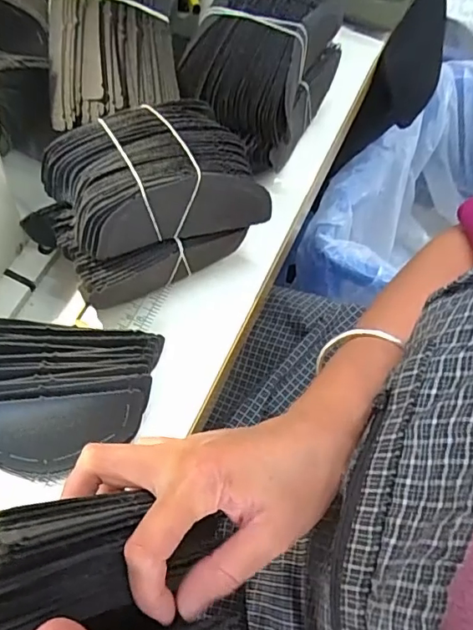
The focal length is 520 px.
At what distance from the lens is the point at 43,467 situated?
312mm

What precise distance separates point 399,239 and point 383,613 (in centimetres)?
90.4

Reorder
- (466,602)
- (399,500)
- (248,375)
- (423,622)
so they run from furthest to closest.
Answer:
(248,375) > (399,500) > (466,602) > (423,622)

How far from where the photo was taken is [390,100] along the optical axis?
0.598m

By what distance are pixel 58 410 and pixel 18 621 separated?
0.443 ft

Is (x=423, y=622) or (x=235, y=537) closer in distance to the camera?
(x=423, y=622)

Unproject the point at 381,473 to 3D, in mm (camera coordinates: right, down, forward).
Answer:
(60, 68, 219)

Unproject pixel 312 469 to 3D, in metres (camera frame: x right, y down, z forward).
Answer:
(0.036, 0.076, 0.248)

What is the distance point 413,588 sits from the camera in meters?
0.168

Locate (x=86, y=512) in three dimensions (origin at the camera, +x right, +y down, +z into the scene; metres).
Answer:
(-0.068, 0.090, 0.221)

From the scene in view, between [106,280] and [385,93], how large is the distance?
0.414 meters

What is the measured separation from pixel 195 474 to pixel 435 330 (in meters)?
0.129

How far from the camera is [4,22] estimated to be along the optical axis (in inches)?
14.78

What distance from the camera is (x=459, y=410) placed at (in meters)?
0.203

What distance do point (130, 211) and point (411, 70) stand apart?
1.342ft

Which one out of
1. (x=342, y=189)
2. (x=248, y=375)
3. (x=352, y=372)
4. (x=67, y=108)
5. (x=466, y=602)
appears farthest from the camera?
(x=342, y=189)

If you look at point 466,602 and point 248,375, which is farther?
point 248,375

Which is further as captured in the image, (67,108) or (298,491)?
(67,108)

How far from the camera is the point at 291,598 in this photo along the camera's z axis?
35.4 centimetres

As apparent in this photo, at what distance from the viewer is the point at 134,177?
1.011ft

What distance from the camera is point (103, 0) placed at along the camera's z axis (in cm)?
35.7

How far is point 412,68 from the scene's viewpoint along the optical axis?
22.78 inches

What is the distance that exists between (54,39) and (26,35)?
1.66 inches
